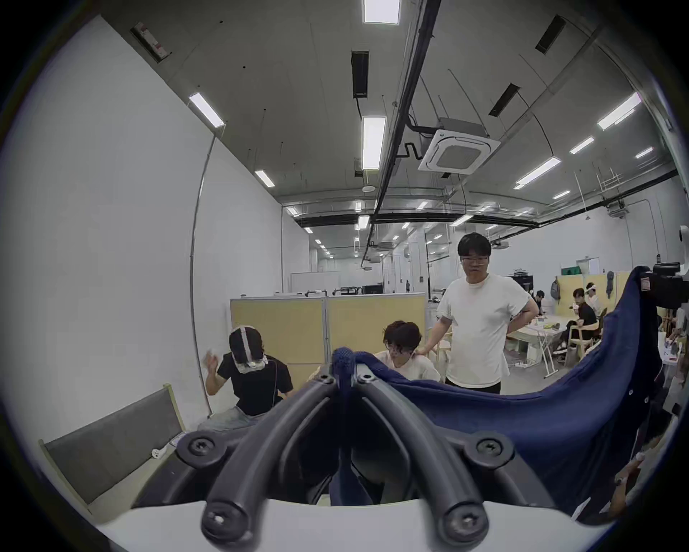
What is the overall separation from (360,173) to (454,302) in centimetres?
608.2

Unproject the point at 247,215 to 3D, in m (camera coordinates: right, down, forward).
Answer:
(-1.274, -0.806, 2.412)

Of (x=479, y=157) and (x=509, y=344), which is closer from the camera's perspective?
(x=479, y=157)

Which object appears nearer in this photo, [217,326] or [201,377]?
[201,377]

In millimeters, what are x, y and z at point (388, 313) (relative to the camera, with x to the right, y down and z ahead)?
(418, 341, 1884)

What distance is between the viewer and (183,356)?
1.195 metres

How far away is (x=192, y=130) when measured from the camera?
1155mm

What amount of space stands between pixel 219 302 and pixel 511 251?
373.71 inches

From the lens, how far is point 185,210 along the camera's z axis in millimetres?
1292

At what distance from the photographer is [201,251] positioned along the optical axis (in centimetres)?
154.2

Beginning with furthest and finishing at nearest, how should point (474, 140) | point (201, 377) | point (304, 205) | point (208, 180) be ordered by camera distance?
point (304, 205)
point (474, 140)
point (208, 180)
point (201, 377)

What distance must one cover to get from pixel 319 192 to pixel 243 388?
7.049 m

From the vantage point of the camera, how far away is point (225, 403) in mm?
1560

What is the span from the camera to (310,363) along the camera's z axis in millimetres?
1916

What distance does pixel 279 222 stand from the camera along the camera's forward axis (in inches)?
142.06

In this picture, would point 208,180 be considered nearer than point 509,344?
Yes

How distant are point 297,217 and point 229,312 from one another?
5.287 m

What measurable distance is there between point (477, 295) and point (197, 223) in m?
2.208

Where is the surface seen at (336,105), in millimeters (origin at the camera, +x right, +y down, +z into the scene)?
(-178, -3680, 3361)

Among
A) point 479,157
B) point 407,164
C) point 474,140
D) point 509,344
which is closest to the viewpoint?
point 474,140

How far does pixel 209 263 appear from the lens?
1.656 metres

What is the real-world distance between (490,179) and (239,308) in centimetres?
808.9

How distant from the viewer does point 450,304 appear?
1.227 meters
